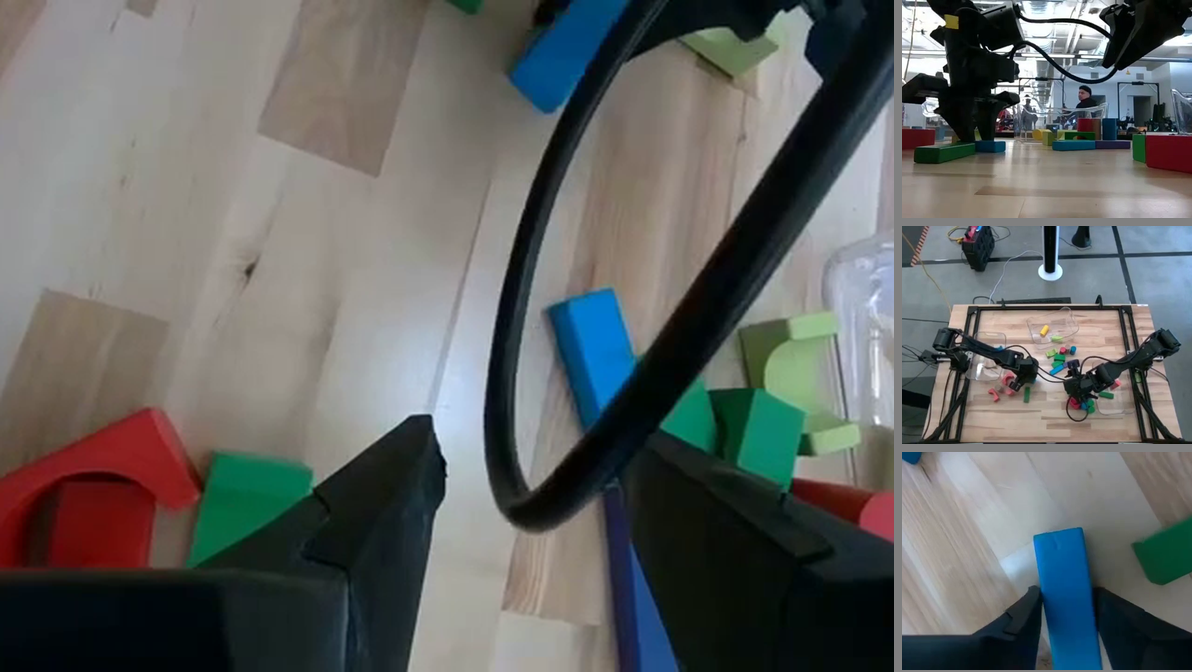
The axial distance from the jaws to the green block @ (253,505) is 5.3 cm.
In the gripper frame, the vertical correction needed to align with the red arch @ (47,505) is 4.8 cm down.
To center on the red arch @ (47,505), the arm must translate left.
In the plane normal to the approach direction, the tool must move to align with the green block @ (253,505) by 7.6 cm to the left and 5.2 cm down.
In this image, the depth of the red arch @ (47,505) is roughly 16.9 cm.
